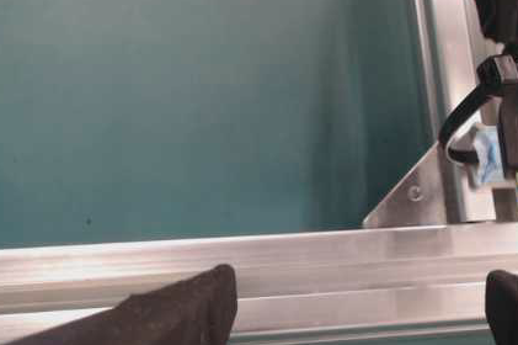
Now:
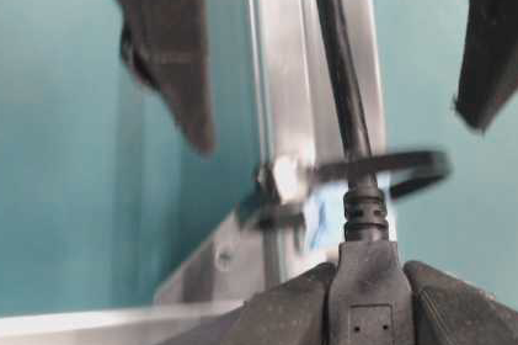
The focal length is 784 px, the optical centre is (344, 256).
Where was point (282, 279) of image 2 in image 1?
[460, 205]
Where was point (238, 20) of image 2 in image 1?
[403, 32]
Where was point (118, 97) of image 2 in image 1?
[317, 89]
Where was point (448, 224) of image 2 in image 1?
out of view
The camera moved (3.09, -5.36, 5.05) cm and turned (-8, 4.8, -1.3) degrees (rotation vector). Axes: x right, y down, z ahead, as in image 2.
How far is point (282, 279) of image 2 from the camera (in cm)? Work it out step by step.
Match in image 1: (460, 205)
Lens distortion: small
Corrected for the turn = (460, 205) rotated by (8, -4.8, 1.3) degrees = (397, 96)
Parallax in y = 96 − 279 = -183 px
Pixels from centre = 96 − 256 = -160 px
Depth = (focal length × move down − pixels from centre × move ahead) ÷ parallax = (784 × (-5.36) − (-160) × 5.05) ÷ (-183) = (-4202.24 − (-808)) ÷ (-183) = -3394.24 ÷ (-183) = 18.5 cm
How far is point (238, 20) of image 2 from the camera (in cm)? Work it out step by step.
Match in image 1: (403, 32)
Lens distortion: small
Corrected for the turn = (403, 32) rotated by (8, -4.8, 1.3) degrees = (345, -91)
Parallax in y = -91 − 20 = -111 px
Pixels from centre = -91 − 256 = -347 px
Depth = (focal length × move down − pixels from centre × move ahead) ÷ parallax = (784 × (-5.36) − (-347) × 5.05) ÷ (-111) = (-4202.24 − (-1752.35)) ÷ (-111) = -2449.89 ÷ (-111) = 22.1 cm
